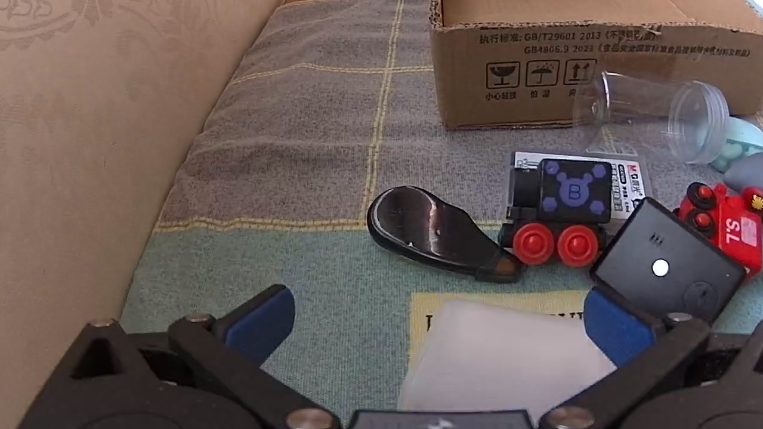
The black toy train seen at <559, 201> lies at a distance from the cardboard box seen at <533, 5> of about 25.0cm.
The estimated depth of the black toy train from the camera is 20.2cm.
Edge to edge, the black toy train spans 4.9cm.
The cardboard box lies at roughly 38.1cm from the camera.
